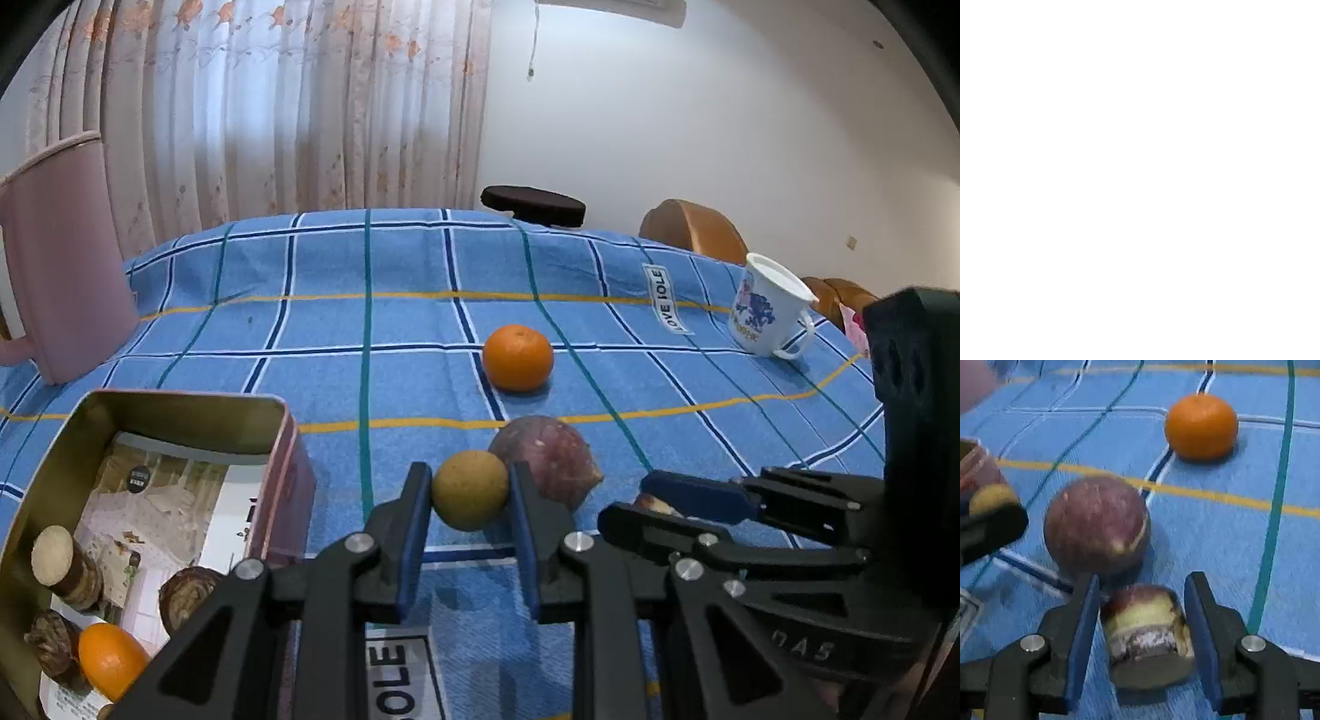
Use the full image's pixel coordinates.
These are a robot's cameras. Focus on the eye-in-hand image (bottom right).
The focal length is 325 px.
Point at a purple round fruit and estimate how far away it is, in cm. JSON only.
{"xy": [1097, 526], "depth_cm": 13.3}
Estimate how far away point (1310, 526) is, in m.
0.146
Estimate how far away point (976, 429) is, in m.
0.340
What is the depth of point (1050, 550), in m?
0.144
